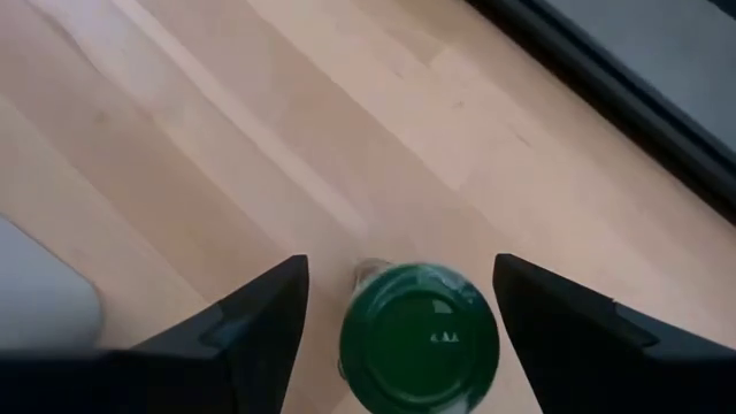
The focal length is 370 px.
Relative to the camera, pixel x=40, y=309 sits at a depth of 0.203 m.
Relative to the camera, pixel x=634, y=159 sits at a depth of 0.228 m.
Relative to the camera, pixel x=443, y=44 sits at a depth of 0.238 m.
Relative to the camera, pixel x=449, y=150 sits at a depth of 0.227 m.
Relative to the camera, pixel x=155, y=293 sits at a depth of 0.209 m.
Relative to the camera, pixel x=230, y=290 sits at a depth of 0.211 m.
